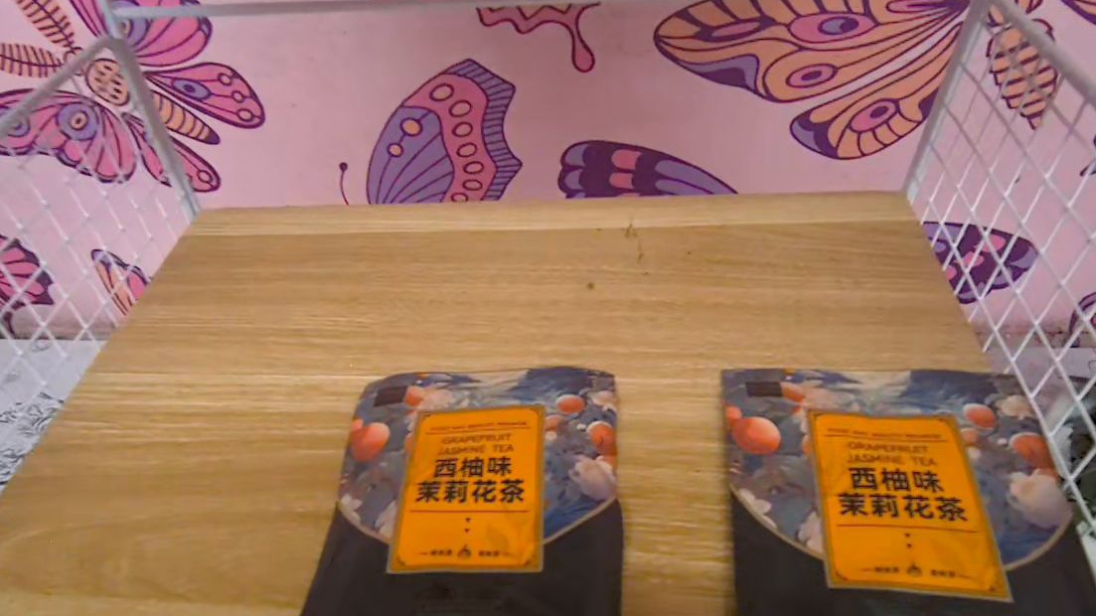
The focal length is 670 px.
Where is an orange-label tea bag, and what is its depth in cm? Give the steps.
Pixel: (901, 511)
Edge pixels: (820, 506), (983, 506)
Apparent size = 983 - 820 = 163 px
Actual size ≈ 3.8 cm
Depth = focal length * actual size / apparent size = 670 * 3.8 / 163 = 15.6 cm
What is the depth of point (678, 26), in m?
0.46
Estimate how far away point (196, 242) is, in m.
0.29
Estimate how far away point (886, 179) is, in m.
0.51
